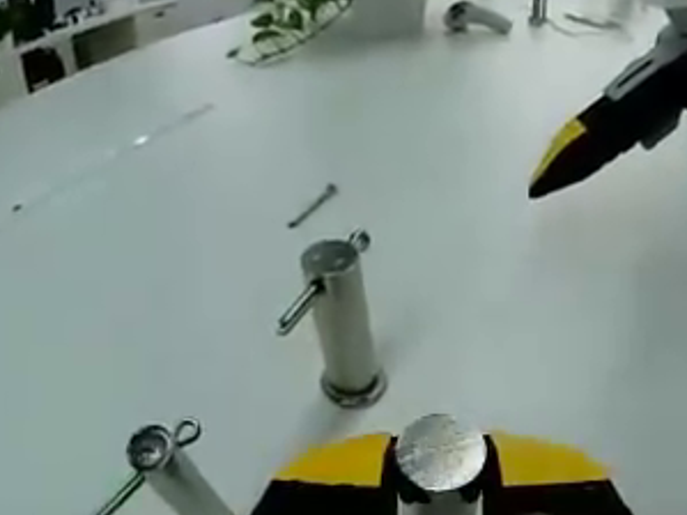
Can you see whether the upright metal pin @ column 442, row 488 or the spot at column 306, row 132 is farther from the camera?
The spot at column 306, row 132, it's more distant.
Distance of the loose cotter pin @ column 309, row 203 from camera < 30in?
yep
Can you tell me whether the spot at column 423, row 288 or the thinner pin @ column 178, row 474 is closer to the camera?
The thinner pin @ column 178, row 474 is in front.
The upright metal pin @ column 442, row 488 and the thinner pin @ column 178, row 474: distance, in inches?
Looks like 2.4in.
